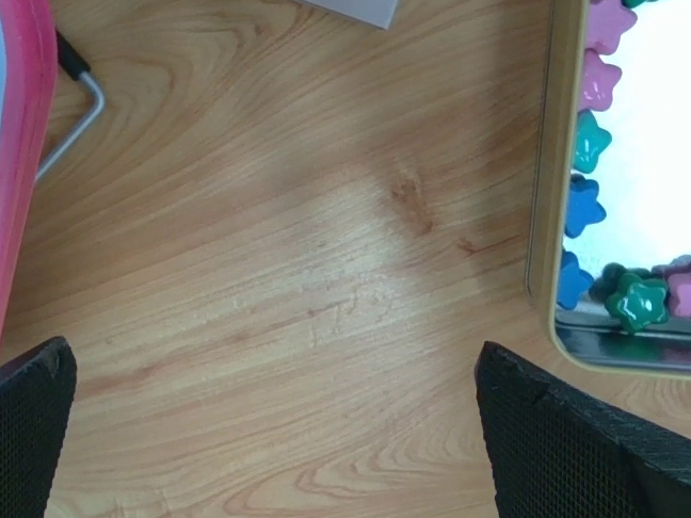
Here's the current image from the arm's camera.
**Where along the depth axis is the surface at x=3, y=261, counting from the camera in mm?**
146 mm

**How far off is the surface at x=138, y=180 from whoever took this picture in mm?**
320 mm

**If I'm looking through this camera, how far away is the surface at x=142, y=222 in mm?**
325 mm

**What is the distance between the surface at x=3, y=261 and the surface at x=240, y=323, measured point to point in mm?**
189 mm

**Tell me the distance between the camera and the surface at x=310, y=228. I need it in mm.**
316 mm

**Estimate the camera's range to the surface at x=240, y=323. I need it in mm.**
331 mm

